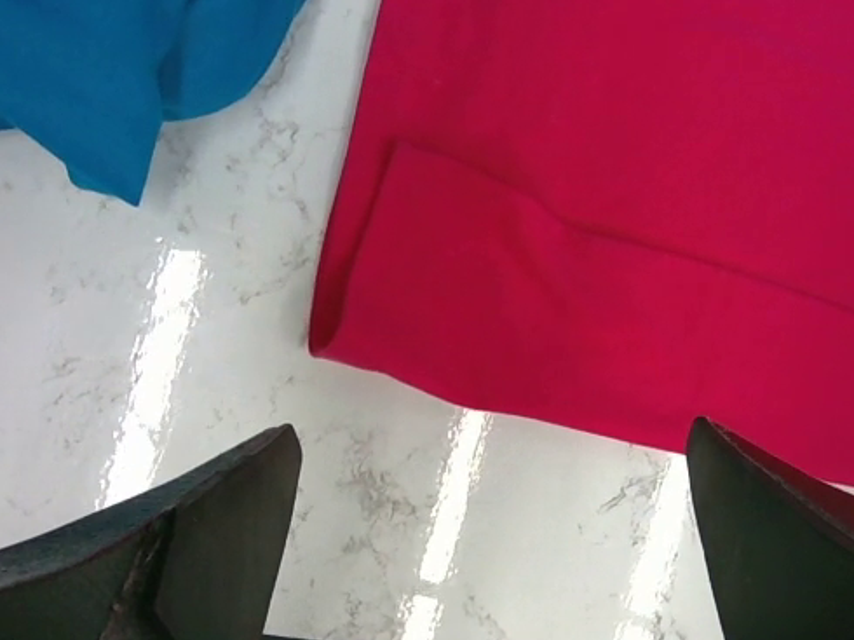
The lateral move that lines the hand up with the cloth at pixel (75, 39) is 0.125 metres left.
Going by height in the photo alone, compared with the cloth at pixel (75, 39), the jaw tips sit lower.
